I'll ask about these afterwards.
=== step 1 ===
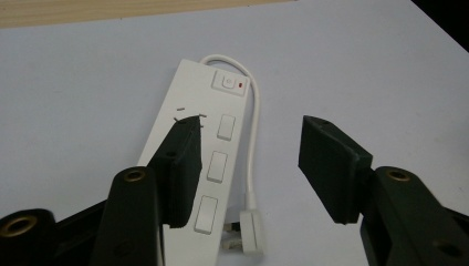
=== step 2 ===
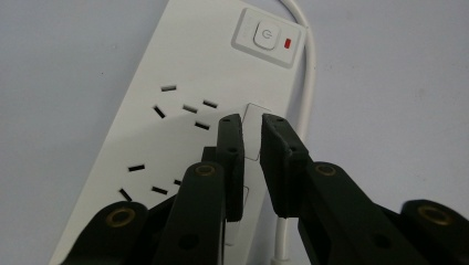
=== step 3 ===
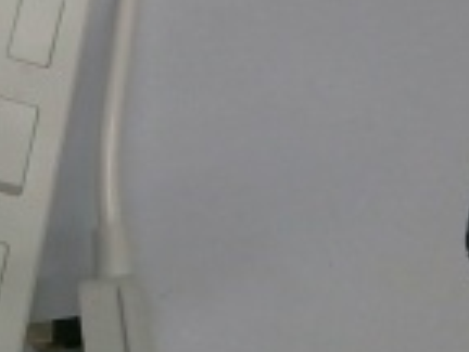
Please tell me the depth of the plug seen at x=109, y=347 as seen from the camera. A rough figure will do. Around 180 mm
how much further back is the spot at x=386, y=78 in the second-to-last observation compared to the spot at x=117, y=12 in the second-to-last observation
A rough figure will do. Around 25 mm
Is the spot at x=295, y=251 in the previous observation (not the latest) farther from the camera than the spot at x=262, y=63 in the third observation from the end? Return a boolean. False
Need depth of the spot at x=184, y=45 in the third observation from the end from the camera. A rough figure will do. Around 323 mm
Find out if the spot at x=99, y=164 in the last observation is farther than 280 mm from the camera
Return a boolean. False
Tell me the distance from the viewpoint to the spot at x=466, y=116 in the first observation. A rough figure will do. Around 375 mm
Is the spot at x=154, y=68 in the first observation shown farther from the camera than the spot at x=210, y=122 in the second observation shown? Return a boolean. True
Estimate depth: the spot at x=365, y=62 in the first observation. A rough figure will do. Around 384 mm
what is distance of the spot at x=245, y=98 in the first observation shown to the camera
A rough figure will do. Around 269 mm
